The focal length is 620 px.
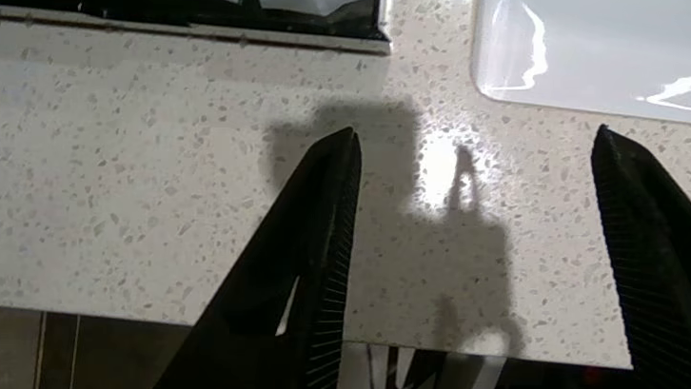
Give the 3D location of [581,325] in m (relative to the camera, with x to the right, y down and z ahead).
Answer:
(0.120, 0.067, 0.303)

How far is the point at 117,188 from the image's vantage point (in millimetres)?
324

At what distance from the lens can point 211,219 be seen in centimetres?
32.0

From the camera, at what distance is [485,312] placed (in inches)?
12.11

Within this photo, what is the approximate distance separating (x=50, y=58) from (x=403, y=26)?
175 mm

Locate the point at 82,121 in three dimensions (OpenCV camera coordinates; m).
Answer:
(-0.129, -0.037, 0.324)

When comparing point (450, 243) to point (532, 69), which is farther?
point (532, 69)

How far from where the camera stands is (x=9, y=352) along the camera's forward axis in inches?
23.90

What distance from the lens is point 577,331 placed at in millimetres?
303

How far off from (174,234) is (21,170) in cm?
8.2

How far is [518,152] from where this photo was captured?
0.30 m

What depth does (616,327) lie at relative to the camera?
301mm

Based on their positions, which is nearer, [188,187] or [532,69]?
[188,187]

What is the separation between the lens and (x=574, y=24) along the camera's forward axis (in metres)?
0.42

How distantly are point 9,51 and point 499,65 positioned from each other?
0.29 m

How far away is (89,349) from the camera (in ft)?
2.30

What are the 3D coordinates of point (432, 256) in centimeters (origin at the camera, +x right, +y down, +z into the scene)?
(4.4, 3.1, 30.9)

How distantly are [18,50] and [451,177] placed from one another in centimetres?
22.3

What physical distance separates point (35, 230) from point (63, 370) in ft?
1.25

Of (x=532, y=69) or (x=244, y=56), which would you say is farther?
(x=532, y=69)

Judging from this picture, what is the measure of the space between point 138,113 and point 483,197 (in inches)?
6.96
